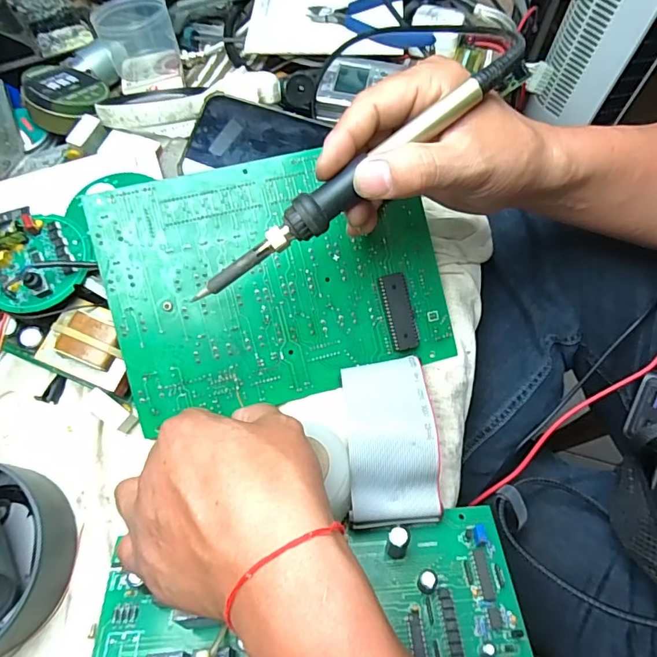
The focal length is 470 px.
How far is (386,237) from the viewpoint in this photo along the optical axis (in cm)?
32.0

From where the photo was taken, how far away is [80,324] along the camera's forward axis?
0.977ft

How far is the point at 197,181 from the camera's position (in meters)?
0.303

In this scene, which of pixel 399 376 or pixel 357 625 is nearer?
pixel 357 625

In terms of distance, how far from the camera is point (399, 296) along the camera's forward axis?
0.315m

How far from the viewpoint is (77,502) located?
294mm

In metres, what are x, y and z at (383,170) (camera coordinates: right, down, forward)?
(0.026, -0.076, 0.225)

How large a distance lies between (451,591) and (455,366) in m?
0.140

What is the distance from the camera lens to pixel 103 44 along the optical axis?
1.383ft

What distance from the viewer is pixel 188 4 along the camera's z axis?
0.449m

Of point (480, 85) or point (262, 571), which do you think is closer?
point (262, 571)

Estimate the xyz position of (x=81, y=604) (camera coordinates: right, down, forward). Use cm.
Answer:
(-14.3, 16.0, 27.0)

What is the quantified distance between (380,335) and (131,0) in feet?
1.222

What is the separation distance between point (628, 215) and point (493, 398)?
0.165 metres

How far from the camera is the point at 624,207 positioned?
29.8 cm

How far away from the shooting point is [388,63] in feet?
1.349

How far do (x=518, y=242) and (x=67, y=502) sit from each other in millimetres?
386

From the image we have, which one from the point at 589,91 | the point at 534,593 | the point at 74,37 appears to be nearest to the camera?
the point at 534,593

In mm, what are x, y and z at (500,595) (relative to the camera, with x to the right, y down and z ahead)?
(95, 148, 257)

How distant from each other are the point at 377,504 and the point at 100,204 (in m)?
0.250

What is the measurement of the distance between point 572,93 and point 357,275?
0.586 metres

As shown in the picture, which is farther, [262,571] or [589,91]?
[589,91]

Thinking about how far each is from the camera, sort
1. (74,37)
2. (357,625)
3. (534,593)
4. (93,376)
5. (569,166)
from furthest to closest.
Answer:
(74,37)
(534,593)
(93,376)
(569,166)
(357,625)
